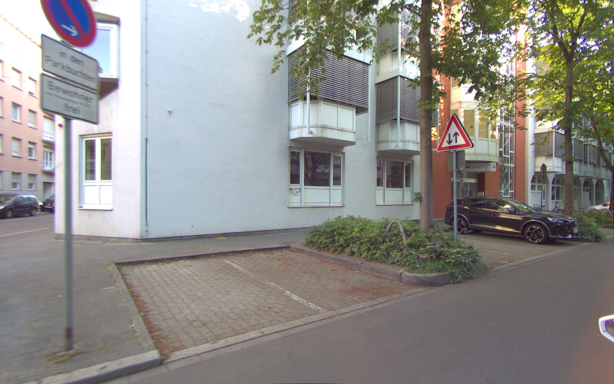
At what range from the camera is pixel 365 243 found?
6961 millimetres

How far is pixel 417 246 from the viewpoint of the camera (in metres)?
6.49

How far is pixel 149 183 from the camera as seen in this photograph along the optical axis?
344 inches

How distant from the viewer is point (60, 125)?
2945 millimetres

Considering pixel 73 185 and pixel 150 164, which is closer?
pixel 150 164

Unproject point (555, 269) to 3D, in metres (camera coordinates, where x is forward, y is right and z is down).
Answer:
(6.62, 5.18, 1.52)

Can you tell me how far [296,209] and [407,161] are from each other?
7271 millimetres

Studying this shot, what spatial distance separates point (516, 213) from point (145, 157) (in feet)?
40.6

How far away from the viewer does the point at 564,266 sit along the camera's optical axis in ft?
22.6

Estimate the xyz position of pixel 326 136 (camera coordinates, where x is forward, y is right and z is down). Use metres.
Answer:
(11.39, 0.61, -2.00)

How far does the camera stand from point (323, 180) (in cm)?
1551

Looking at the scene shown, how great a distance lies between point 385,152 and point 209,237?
29.2 ft

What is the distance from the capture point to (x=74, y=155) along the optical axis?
9.40 metres

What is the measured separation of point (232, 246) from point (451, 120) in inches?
230

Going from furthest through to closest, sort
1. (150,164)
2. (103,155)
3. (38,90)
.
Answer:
1. (103,155)
2. (150,164)
3. (38,90)

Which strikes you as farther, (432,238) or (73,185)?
(73,185)

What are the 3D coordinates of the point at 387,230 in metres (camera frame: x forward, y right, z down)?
(7.14, 1.77, 0.79)

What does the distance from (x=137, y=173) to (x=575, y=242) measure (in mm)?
13860

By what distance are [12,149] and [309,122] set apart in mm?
28706

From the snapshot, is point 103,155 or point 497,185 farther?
point 497,185

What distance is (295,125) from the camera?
11.0 m

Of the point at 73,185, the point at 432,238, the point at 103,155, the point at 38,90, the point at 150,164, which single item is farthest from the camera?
the point at 103,155

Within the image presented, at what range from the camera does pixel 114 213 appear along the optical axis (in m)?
8.84
